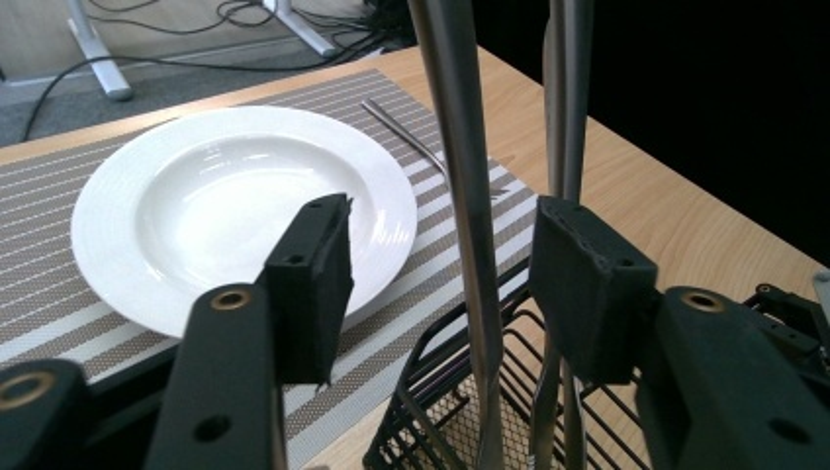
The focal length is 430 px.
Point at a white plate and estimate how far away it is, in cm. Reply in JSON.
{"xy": [190, 200], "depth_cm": 29.9}
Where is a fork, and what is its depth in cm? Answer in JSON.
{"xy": [370, 102], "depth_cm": 43.6}
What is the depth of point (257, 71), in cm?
155.6
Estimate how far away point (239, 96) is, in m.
0.411
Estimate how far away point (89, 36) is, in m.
1.433
